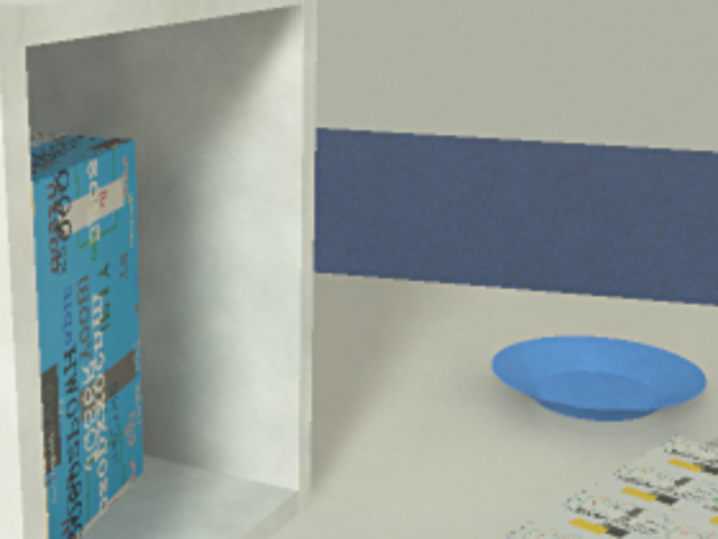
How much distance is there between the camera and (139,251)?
75.6 centimetres

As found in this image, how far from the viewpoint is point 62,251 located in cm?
63.9

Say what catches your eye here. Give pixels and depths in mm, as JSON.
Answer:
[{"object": "plate", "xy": [599, 376], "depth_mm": 967}]

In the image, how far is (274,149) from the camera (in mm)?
703

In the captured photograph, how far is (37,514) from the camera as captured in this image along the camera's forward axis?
0.529m

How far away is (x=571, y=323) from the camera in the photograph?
3.600 ft

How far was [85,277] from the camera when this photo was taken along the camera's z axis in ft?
2.188
